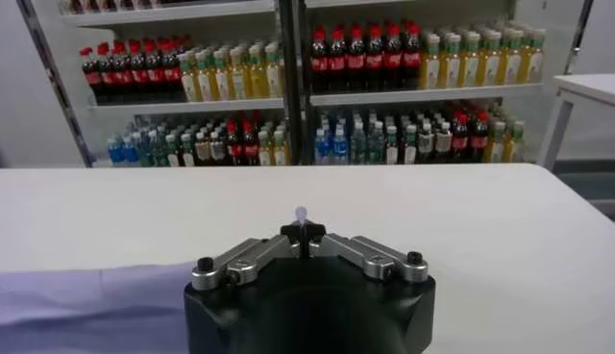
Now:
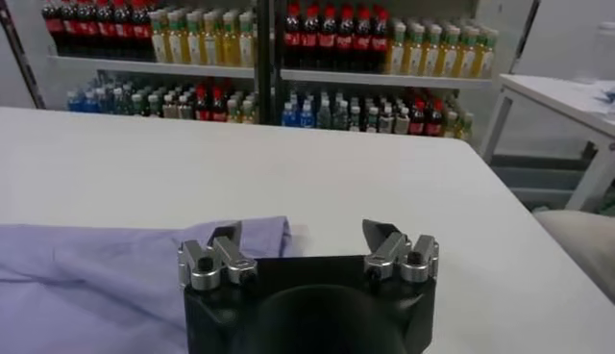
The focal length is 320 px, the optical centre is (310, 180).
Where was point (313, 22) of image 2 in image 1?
[340, 45]
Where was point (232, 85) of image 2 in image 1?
[261, 116]
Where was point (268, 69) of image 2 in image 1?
[297, 98]
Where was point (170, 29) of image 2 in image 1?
[198, 68]
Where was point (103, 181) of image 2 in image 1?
[128, 250]
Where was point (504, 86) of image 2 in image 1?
[561, 88]
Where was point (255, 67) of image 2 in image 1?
[283, 97]
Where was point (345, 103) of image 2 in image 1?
[380, 124]
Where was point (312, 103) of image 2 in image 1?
[345, 127]
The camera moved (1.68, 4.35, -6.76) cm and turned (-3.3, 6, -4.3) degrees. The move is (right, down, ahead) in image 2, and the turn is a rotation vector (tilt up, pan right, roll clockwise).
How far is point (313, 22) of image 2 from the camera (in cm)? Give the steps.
Same point in image 1: (340, 45)
Lens distortion: small
Without the rotation = (340, 45) rotated by (3.3, -6, 4.3) degrees = (318, 25)
Disparity in x = 318 - 313 = 5 px, too small to triangulate
Depth ≈ 125.8 cm
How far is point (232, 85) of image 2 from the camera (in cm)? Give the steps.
Same point in image 1: (261, 116)
Lens distortion: small
Without the rotation = (261, 116) rotated by (3.3, -6, 4.3) degrees = (231, 90)
Disparity in y = 90 - 85 = 5 px, too small to triangulate
Depth ≈ 155.4 cm
